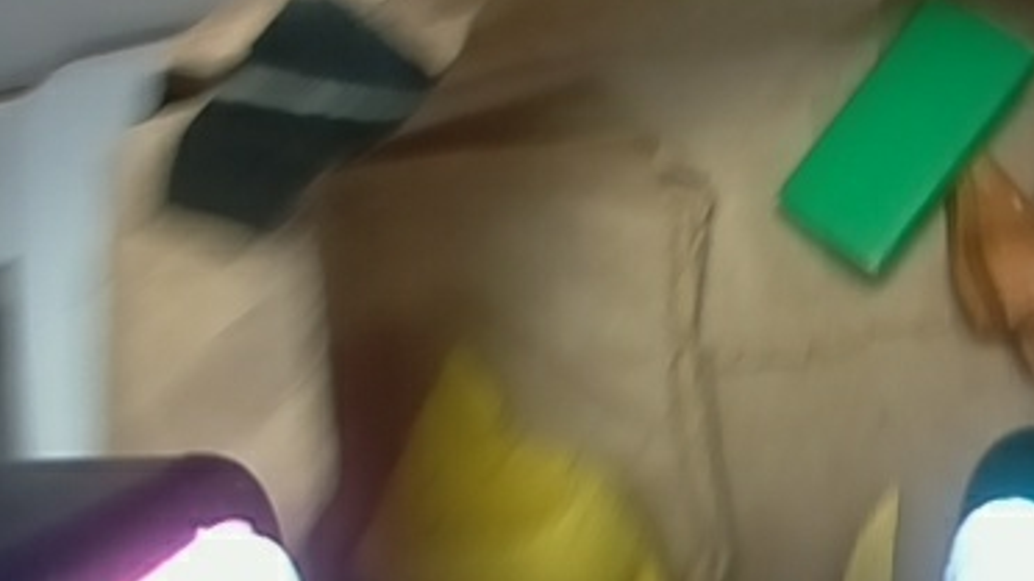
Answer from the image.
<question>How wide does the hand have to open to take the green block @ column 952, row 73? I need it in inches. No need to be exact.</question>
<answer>1 inch</answer>
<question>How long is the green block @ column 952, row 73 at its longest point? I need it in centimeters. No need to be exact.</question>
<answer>6 centimeters</answer>
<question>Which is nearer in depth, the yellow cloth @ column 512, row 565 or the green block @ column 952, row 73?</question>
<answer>the yellow cloth</answer>
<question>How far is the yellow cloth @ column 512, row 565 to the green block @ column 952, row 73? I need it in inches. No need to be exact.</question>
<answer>5 inches</answer>
